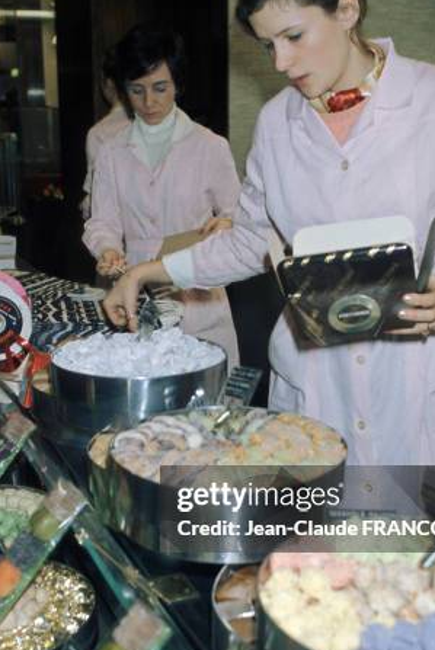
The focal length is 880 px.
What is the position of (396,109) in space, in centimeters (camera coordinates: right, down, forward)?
(42, -51, 209)

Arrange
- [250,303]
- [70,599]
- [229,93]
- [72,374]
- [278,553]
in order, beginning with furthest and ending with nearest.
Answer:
[229,93] > [250,303] > [72,374] > [70,599] > [278,553]

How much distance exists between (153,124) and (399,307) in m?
2.56

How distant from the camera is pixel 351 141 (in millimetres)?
2134

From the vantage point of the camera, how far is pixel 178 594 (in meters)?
1.31

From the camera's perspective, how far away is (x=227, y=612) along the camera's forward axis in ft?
3.74

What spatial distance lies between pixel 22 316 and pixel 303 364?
0.73m

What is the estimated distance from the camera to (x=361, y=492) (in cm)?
193

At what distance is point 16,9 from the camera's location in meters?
13.1

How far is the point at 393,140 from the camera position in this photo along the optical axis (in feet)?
6.86

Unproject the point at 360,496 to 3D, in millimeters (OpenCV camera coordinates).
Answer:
(302, 364, 1846)

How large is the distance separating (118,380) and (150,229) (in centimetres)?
222

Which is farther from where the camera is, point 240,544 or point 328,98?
point 328,98

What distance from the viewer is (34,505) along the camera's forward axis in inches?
76.0

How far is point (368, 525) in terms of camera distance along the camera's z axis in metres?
1.27

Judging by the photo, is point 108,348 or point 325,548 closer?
point 325,548

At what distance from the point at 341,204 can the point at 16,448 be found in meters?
1.04

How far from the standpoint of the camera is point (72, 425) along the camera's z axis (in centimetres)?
194

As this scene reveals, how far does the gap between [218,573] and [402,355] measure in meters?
1.02

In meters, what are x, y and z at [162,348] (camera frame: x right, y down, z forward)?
(-0.13, 0.05, 2.06)

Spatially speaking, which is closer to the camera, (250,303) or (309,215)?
(309,215)

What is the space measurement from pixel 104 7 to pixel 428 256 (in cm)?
617

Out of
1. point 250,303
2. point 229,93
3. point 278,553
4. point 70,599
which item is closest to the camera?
point 278,553
